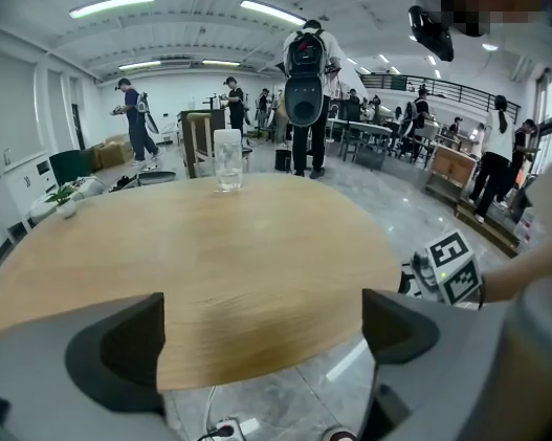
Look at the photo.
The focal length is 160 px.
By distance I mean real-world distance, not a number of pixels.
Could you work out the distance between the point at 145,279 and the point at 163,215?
162 mm.
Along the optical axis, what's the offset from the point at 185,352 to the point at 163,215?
175 mm.
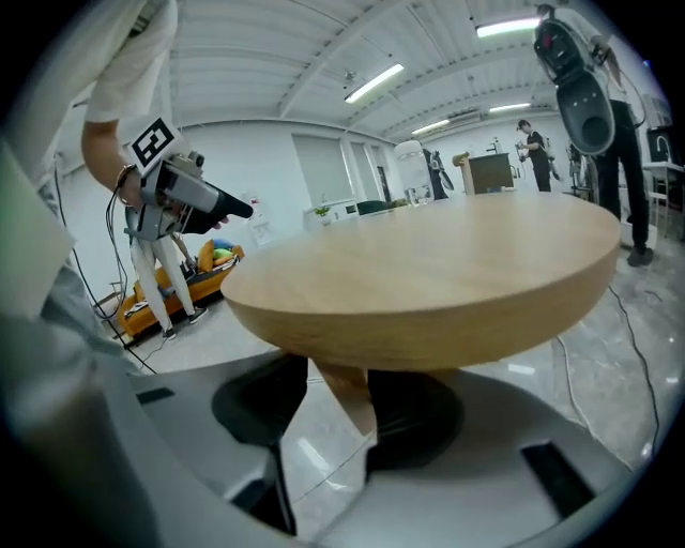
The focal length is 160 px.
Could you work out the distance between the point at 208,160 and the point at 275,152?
1196 mm.
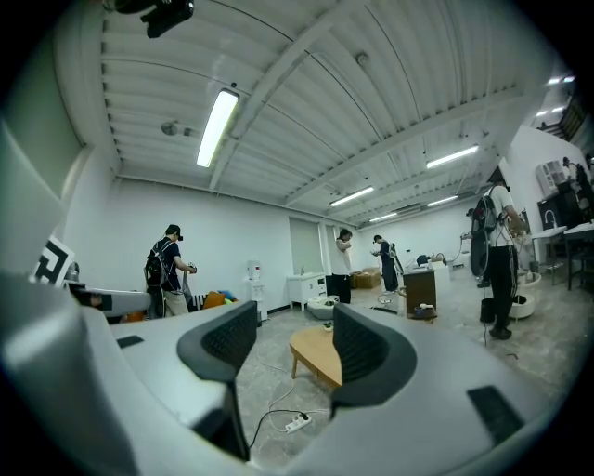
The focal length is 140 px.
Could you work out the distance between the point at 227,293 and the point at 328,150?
3037 mm.
